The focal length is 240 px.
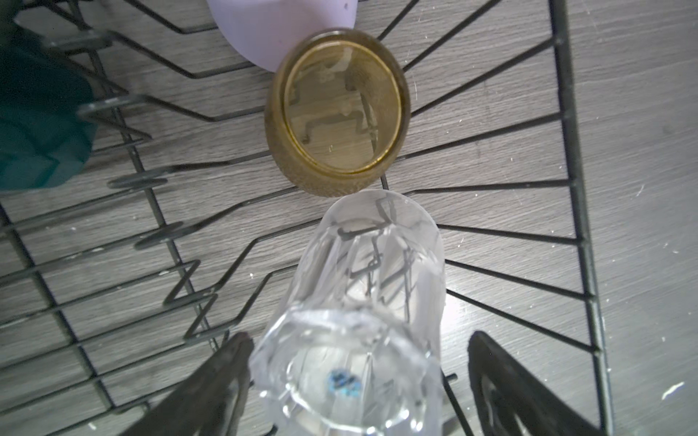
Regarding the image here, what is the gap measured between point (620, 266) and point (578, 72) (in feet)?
0.64

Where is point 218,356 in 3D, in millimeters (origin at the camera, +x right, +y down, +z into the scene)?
(-44, 44, 77)

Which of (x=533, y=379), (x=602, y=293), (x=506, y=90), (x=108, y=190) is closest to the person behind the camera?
(x=533, y=379)

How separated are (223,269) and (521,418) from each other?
7.08 inches

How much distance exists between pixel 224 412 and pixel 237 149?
0.463 ft

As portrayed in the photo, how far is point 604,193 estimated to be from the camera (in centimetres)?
24.1

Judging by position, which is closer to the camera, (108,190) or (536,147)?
(108,190)

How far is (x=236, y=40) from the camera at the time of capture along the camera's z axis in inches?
5.32

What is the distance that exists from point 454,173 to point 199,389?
203 millimetres

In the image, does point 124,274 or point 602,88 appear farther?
point 602,88

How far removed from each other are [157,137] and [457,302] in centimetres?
26.4

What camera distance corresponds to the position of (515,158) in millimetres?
217

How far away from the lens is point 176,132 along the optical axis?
16.1 cm

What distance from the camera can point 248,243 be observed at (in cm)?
17.8

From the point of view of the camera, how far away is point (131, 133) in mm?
151

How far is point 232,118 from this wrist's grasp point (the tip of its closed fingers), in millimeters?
155

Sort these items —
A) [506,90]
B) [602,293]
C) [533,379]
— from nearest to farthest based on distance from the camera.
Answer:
[533,379] < [506,90] < [602,293]

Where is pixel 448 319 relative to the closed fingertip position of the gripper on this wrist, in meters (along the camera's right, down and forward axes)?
(0.086, 0.045, 0.131)

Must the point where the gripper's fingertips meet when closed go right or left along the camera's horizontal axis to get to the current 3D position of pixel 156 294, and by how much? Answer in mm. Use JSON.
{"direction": "left", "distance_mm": 140}

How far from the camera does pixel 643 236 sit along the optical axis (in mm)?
258

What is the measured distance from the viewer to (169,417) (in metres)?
0.06

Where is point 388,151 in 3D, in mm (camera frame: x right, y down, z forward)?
(12, -20, 89)

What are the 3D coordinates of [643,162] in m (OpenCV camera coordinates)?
(0.290, -0.045, 0.245)

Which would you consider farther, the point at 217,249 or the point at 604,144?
the point at 604,144

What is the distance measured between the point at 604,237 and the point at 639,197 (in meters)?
0.05

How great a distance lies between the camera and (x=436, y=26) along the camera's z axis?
0.621 feet

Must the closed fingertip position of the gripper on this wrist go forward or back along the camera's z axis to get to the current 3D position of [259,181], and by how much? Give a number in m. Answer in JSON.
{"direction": "forward", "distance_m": 0.080}
